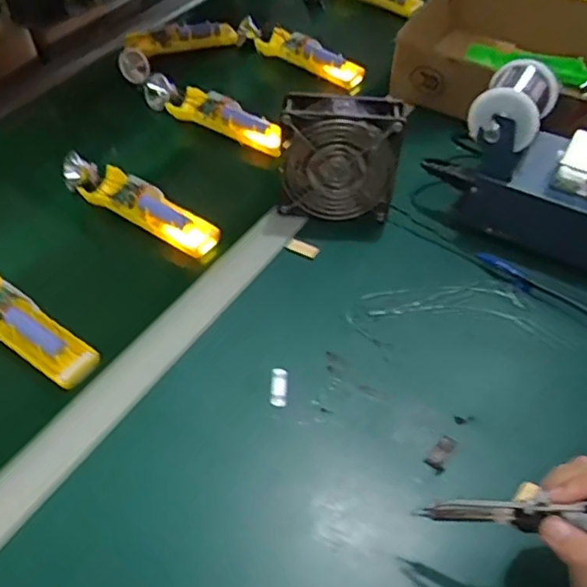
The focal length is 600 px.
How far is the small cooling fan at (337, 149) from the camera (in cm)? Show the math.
Edge pixels: (281, 112), (411, 111)
Actual size ≈ 13.4 cm
Size in the image = √((411 - 281)² + (112 - 111)²) = 130 px
Depth = focal length × actual size / size in the image = 600 × 13.4 / 130 = 61.8 cm
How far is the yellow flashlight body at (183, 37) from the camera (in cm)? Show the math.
Edge pixels: (124, 45), (237, 31)
Actual size ≈ 16.4 cm
Size in the image = √((237 - 124)² + (45 - 31)²) = 114 px
Depth = focal length × actual size / size in the image = 600 × 16.4 / 114 = 86.3 cm
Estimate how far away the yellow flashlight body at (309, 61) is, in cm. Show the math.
Edge pixels: (254, 37), (361, 83)
Actual size ≈ 16.2 cm
Size in the image = √((361 - 254)² + (83 - 37)²) = 116 px
Depth = focal length × actual size / size in the image = 600 × 16.2 / 116 = 83.8 cm
